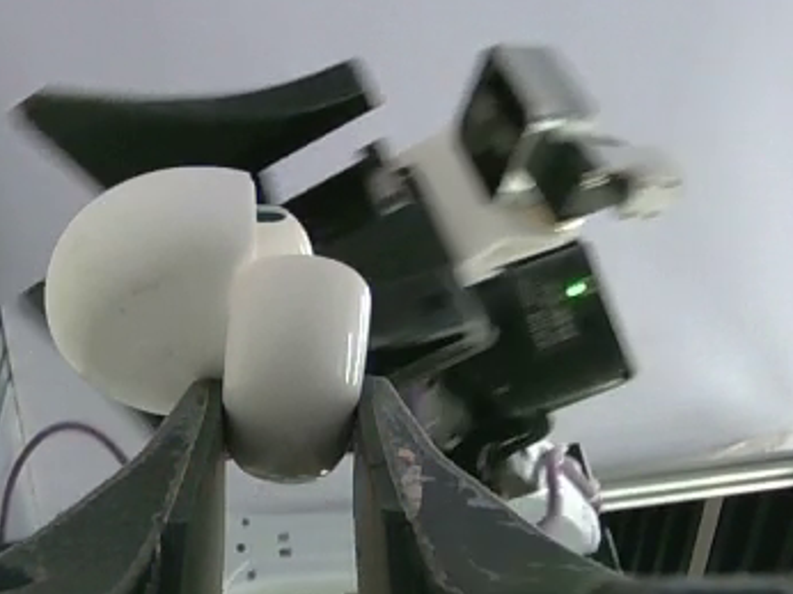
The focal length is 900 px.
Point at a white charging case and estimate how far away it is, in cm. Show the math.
Pixel: (234, 329)
Edges: (285, 481), (304, 255)
Apparent span = sqrt((304 - 285)^2 + (481 - 255)^2) = 227 px
Actual span ≈ 3.3 cm
Depth = focal length * actual span / apparent span = 900 * 3.3 / 227 = 13.1 cm
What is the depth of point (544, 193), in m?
0.288
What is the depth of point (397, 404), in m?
0.129
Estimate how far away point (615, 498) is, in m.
0.998
